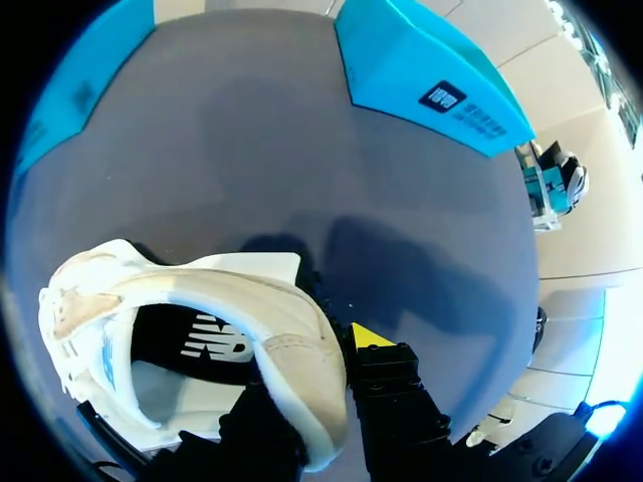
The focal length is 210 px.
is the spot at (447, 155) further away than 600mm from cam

nope

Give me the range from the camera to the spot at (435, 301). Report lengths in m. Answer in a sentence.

From the lens, the spot at (435, 301) is about 0.244m away.

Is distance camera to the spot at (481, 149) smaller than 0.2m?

nope

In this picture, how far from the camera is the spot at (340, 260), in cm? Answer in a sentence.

The depth of the spot at (340, 260) is 20.2cm.

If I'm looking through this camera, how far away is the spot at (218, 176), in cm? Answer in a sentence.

Measured from the camera, the spot at (218, 176) is 16.7cm away.

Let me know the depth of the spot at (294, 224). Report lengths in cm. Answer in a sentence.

The camera sees the spot at (294, 224) at a depth of 19.0cm.

